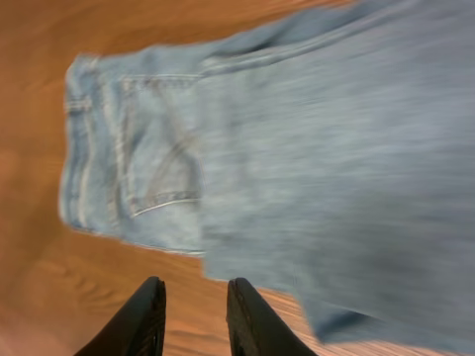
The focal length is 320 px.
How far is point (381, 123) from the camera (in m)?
0.23
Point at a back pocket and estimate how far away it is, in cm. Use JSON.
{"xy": [161, 144], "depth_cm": 35.1}
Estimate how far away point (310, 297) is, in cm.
26.2
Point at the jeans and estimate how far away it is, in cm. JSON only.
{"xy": [291, 148], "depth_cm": 27.0}
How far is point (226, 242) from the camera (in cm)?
30.8
